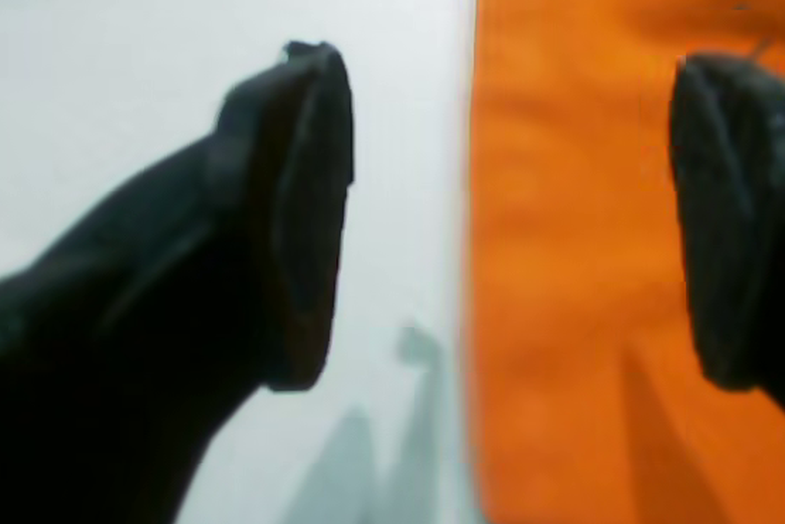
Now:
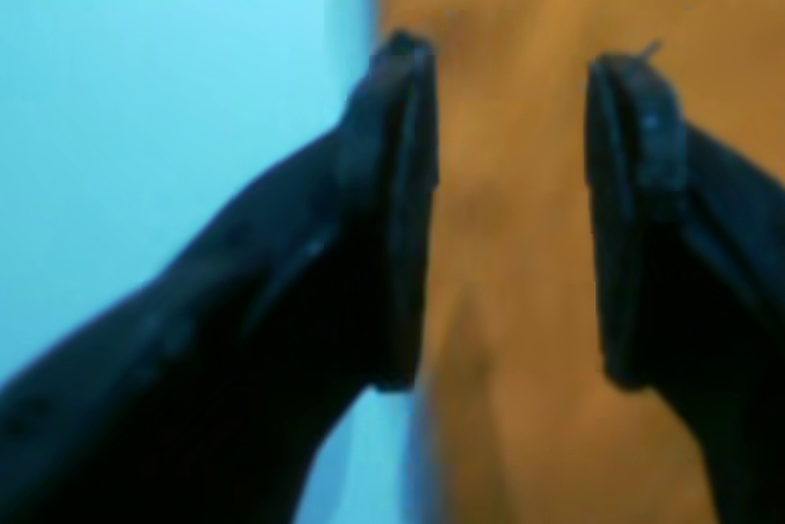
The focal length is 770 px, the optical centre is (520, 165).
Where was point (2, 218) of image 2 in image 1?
out of view
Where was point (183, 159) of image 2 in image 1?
out of view
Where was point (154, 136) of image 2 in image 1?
out of view
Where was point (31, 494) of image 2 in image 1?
on the gripper
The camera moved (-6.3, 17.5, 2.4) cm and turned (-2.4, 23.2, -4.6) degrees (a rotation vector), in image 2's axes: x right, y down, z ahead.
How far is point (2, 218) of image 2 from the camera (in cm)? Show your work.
Same point in image 1: out of view, so can't triangulate
Depth by eye: about 14.4 cm
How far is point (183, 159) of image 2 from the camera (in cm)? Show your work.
Same point in image 1: out of view, so can't triangulate
Depth by eye: about 15.8 cm
